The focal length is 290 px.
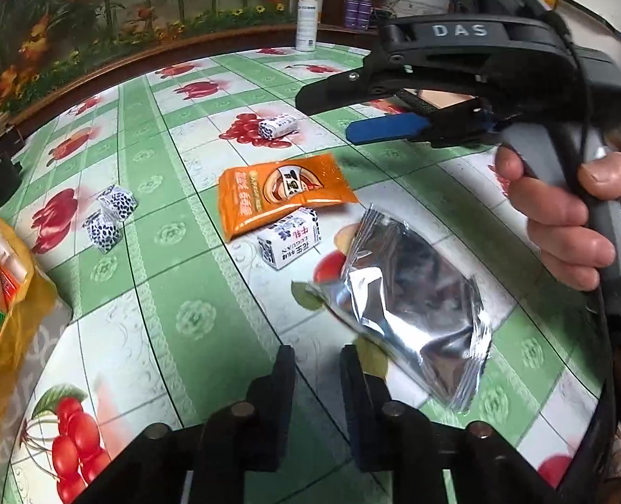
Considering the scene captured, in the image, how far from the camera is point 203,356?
0.409 ft

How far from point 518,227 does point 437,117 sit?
123mm

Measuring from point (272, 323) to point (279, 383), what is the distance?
2.07 inches

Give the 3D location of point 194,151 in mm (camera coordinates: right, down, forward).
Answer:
(-106, -94, 237)

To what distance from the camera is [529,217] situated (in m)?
0.12

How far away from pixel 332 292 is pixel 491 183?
0.713 ft

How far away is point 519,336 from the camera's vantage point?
0.14 meters

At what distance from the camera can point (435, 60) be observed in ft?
0.30

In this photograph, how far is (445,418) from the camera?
0.11 meters

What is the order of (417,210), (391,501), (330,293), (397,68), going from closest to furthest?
(391,501), (397,68), (330,293), (417,210)

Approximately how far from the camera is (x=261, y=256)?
0.17 meters

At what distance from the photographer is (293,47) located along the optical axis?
58.0 centimetres

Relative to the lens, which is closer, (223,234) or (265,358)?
(265,358)

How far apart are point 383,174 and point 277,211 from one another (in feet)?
0.34

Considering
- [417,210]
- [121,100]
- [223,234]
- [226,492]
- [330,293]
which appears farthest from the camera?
[121,100]

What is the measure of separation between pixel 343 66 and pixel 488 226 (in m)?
0.44

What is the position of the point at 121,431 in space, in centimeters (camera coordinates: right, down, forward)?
(-9.2, 8.3, 9.4)

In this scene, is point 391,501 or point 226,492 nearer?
point 226,492

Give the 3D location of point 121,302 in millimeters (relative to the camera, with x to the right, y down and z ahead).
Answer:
(-110, 27, 139)

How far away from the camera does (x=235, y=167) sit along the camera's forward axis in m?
0.20

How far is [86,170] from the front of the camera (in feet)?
0.75

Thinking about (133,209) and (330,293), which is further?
(133,209)

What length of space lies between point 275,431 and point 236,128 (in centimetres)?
27.2
